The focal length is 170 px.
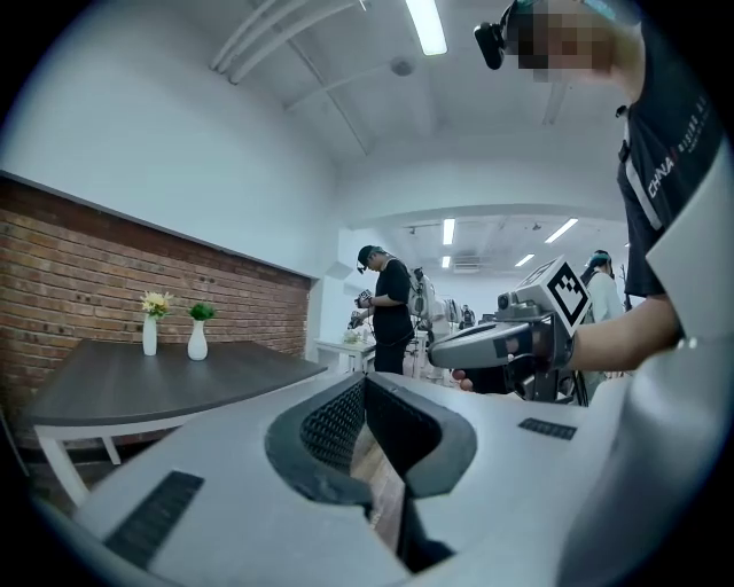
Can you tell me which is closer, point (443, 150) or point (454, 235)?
point (443, 150)

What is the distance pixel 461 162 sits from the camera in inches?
58.51

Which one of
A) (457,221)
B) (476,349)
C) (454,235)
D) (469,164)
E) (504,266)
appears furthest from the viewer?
(504,266)

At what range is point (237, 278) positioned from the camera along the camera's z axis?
1189 mm

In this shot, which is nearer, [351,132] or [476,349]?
[476,349]

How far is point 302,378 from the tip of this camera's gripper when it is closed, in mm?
840

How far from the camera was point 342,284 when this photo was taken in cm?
224.6

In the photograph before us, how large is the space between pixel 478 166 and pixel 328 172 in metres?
1.835

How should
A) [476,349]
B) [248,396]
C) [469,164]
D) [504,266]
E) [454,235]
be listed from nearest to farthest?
[476,349] → [248,396] → [469,164] → [454,235] → [504,266]

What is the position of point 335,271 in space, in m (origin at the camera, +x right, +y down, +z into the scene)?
(-0.369, -0.236, 2.018)

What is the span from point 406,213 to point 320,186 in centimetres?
111.6

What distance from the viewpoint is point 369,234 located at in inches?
117.48

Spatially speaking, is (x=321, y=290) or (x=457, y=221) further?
(x=457, y=221)

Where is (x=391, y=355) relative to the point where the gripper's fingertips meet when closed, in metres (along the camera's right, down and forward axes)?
(0.212, 0.519, 1.347)

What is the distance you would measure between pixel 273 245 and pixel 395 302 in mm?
1143

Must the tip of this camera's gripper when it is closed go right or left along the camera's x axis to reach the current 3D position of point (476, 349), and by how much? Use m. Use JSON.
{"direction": "right", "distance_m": 0.097}

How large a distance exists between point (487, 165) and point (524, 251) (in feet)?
12.018

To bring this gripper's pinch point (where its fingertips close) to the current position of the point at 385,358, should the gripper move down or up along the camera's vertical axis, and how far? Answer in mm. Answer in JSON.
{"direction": "down", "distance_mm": 542}

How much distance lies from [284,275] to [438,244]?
392.8cm

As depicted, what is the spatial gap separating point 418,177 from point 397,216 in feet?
1.704

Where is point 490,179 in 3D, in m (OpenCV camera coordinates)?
(1.245, -1.127, 1.345)

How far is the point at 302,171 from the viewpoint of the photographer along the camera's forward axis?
5.276ft

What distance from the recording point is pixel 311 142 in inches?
66.06

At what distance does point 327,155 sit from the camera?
1.988 metres

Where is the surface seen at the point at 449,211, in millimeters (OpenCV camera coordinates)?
(835, -809, 1571)

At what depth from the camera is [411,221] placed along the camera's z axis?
1.867 metres

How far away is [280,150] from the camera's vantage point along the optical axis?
4.275 feet
